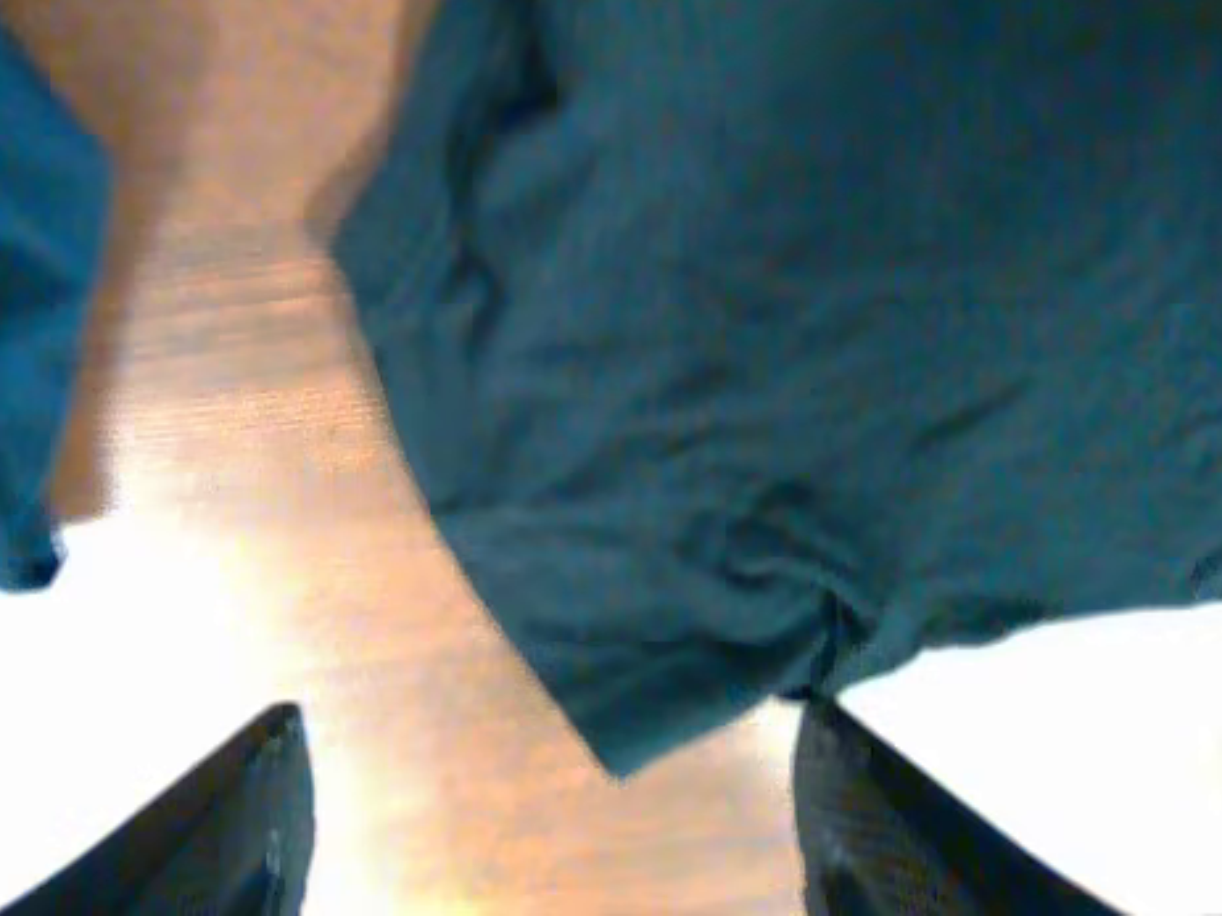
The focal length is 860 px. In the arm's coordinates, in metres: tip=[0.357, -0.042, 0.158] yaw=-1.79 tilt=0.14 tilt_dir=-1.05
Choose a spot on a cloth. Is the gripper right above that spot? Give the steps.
Cloth: at (869, 267)
Where the gripper would land: (500, 352)
Error right in the picture ~ 0.111 m
Error up in the picture ~ 0.024 m
Picture right, in the arm's axes = (cos(yaw), sin(yaw)) = (cos(-1.79), sin(-1.79)) = (-0.217, -0.976)
Picture up, in the arm's axes = (-sin(yaw), cos(yaw)) = (0.976, -0.217)
Move = error right * picture right + error up * picture up = 0.111 * (-0.217, -0.976) + 0.024 * (0.976, -0.217) = (-0.001, -0.114) m
New position = tip + move = (0.357, -0.042) + (-0.001, -0.114) = (0.356, -0.156) m
Distance to move = sqrt((-0.001)**2 + (-0.114)**2) = 0.114 m
Lined up (within 0.02 m)? 0.114 >= 0.02, so no
